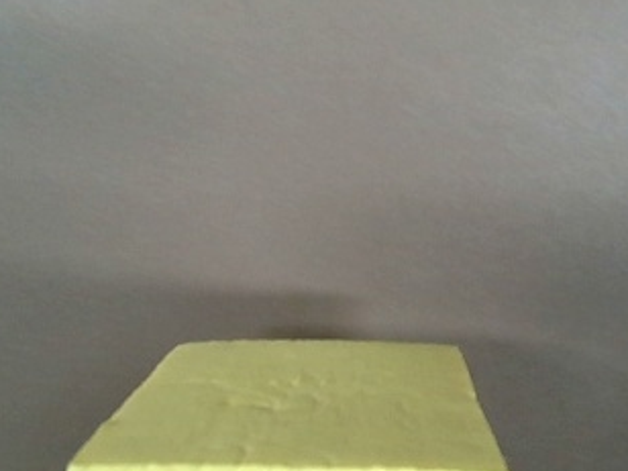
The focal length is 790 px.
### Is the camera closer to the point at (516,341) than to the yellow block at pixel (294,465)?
No

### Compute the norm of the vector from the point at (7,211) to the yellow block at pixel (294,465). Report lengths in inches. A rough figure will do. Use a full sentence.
The real-world distance between the point at (7,211) and the yellow block at pixel (294,465) is approximately 5 inches.

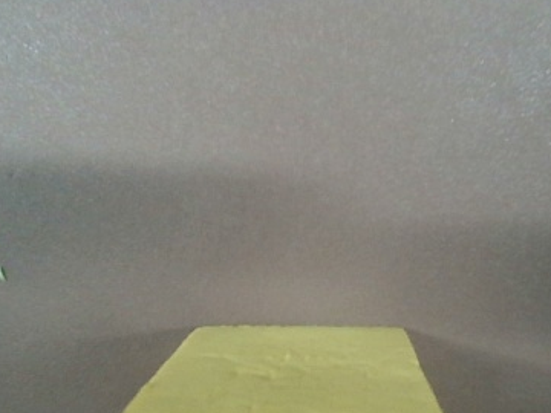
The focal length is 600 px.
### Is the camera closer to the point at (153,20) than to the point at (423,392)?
No

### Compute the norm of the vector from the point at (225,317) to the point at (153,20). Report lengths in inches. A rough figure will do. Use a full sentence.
The real-world distance between the point at (225,317) and the point at (153,20) is approximately 3 inches.

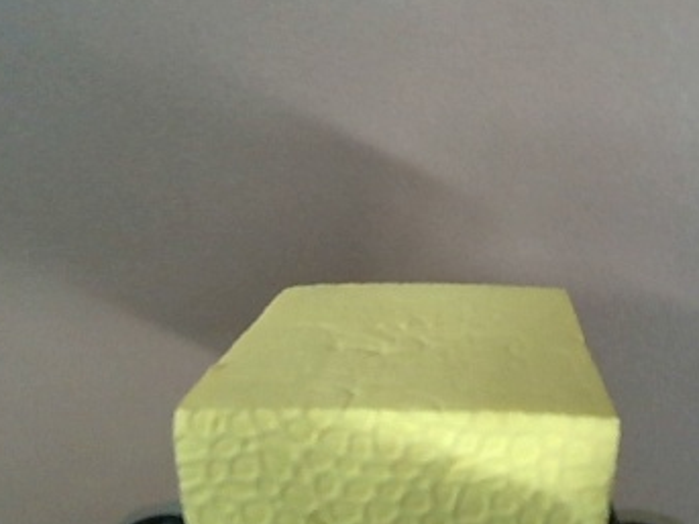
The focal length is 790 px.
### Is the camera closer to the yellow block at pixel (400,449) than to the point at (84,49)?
Yes

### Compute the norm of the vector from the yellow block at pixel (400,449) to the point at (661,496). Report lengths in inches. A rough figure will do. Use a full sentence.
The real-world distance between the yellow block at pixel (400,449) and the point at (661,496) is approximately 6 inches.

